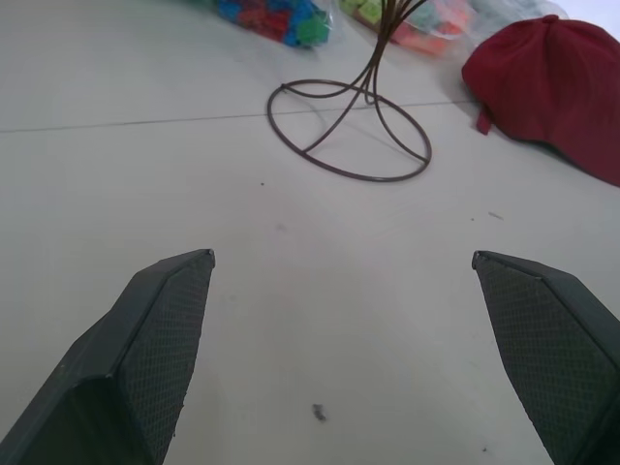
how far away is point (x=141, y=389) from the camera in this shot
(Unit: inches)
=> 2.5 inches.
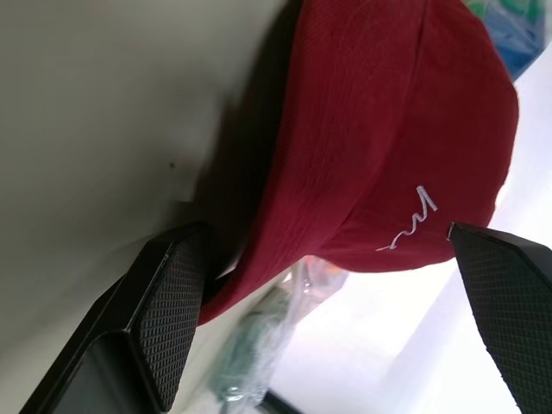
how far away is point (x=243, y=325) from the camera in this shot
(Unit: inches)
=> 11.7 inches.
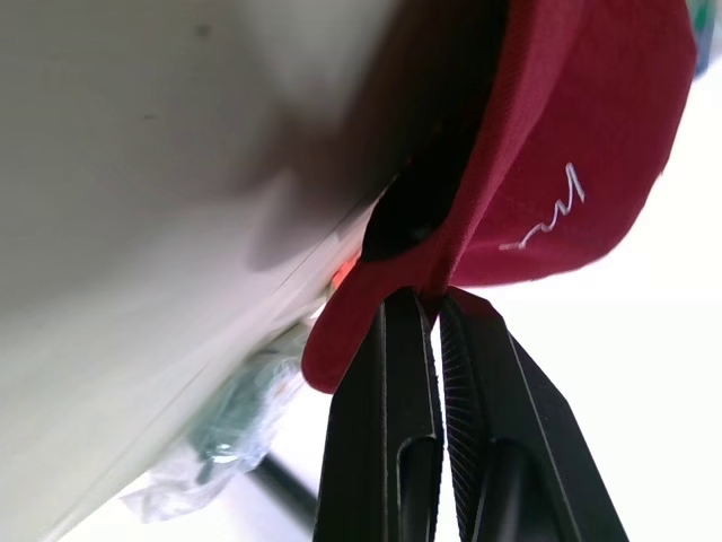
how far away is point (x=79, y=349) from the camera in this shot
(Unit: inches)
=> 4.3 inches.
